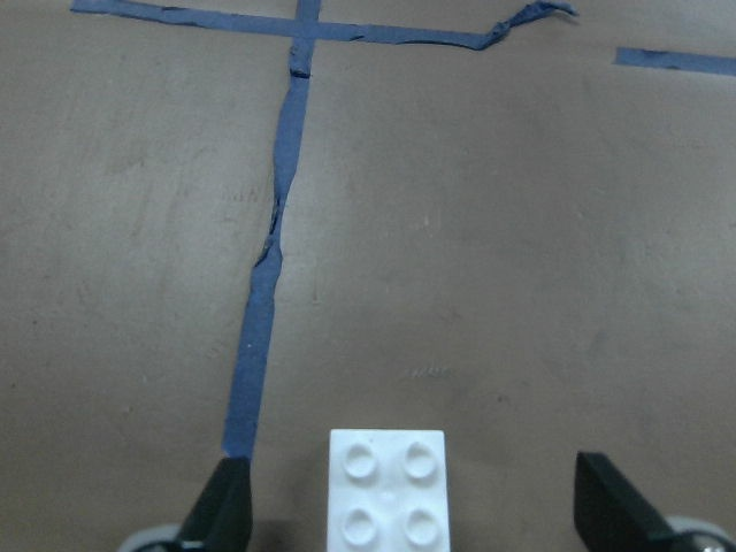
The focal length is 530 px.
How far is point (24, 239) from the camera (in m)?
0.19
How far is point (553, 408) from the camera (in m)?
0.17
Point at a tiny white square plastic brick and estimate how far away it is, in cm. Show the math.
Position in the image: (386, 472)
Opposite edges: (329, 490), (445, 490)
Span in the image = 445 − 329 = 116 px
True span ≈ 3.1 cm
Depth = focal length × true span ÷ span in the image = 530 × 3.1 ÷ 116 = 14.2 cm
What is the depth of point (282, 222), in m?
0.19
